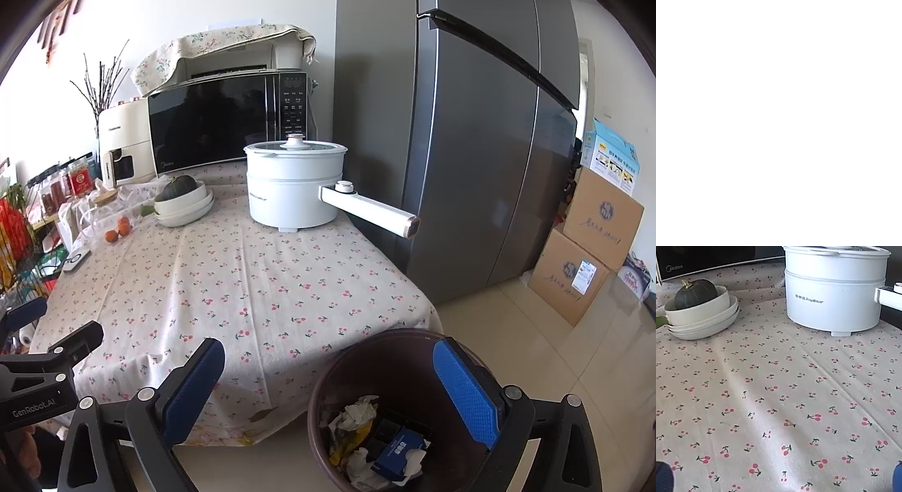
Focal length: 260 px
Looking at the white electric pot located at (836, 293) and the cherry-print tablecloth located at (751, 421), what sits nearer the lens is the cherry-print tablecloth.
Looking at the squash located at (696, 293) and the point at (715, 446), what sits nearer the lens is the point at (715, 446).
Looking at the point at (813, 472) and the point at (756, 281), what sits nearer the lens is the point at (813, 472).
